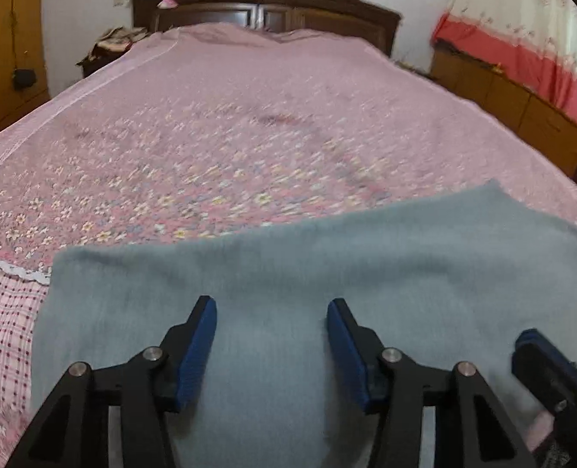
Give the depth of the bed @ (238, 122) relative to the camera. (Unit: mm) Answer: 279
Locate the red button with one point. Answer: No red button in view
